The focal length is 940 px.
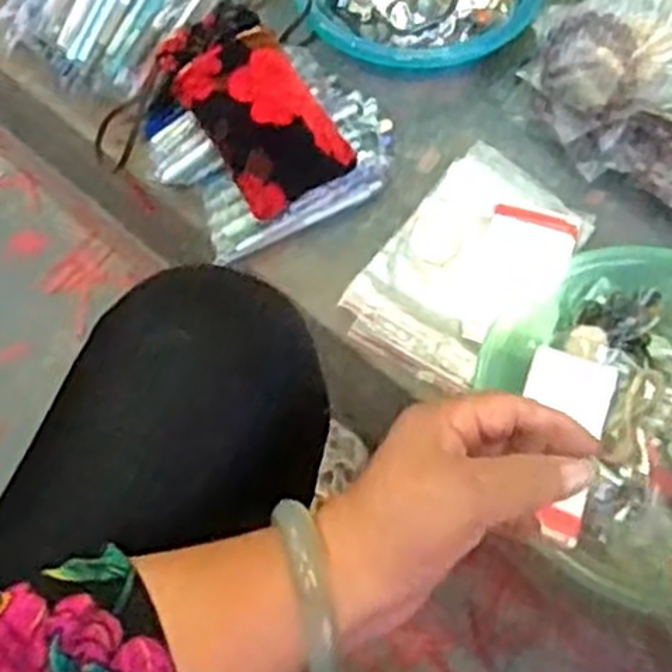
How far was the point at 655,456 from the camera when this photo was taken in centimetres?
65.7

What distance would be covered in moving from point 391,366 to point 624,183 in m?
0.242

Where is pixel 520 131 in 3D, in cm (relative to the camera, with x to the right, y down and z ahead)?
(16.3, -18.1, 81.9)

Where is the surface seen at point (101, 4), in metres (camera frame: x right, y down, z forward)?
(-0.201, -0.283, 0.762)

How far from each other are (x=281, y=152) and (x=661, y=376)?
0.316 meters

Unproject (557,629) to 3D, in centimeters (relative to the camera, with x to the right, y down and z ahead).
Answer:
(18.3, 23.6, 86.2)

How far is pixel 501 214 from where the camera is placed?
77.0 cm

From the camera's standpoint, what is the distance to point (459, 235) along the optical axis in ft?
2.529

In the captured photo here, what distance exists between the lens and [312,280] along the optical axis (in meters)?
0.768

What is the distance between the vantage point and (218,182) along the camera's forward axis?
2.487 ft

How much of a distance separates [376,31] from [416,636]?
0.503 m

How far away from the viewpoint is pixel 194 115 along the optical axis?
2.426 ft

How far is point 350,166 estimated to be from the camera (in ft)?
2.416

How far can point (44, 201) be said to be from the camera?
1034 millimetres

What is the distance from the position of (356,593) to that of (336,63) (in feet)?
1.851

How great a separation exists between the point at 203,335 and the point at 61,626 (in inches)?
6.08

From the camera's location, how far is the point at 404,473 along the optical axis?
0.397m
